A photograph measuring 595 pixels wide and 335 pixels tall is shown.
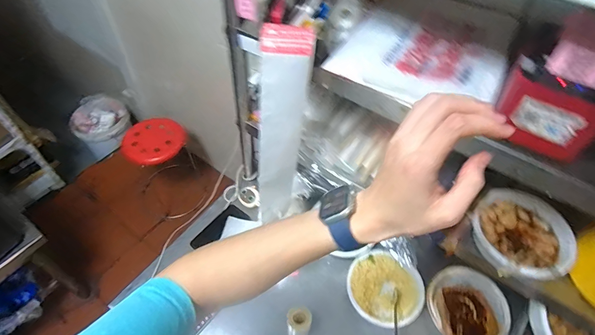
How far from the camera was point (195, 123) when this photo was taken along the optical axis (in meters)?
2.11

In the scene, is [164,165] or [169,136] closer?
[169,136]

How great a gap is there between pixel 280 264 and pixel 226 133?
5.897 feet

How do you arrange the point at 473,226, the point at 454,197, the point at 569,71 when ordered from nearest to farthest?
the point at 454,197 → the point at 569,71 → the point at 473,226

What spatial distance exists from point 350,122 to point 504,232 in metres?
0.37

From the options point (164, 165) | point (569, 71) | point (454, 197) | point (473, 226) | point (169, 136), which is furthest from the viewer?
point (164, 165)

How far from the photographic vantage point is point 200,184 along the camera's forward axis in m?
1.91

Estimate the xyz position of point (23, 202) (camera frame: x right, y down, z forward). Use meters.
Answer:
(-1.431, 0.181, 1.884)

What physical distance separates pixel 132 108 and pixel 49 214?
707 millimetres

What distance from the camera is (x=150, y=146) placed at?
1613mm

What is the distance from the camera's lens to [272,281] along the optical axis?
398 mm

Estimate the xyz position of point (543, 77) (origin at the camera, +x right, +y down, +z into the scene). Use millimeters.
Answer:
(308, -113, 451)

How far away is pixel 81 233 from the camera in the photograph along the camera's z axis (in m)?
1.80

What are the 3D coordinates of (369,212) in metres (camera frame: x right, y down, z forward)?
(0.067, 0.042, 0.337)

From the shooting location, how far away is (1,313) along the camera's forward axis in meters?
1.30

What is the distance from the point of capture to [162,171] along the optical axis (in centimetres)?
192.5

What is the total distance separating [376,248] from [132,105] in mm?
1776

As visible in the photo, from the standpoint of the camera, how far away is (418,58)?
0.60 meters

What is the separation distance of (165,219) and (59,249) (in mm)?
499

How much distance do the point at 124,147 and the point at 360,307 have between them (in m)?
1.32

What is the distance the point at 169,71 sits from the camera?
6.682ft

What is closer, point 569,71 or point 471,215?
point 569,71

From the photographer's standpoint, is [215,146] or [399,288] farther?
[215,146]
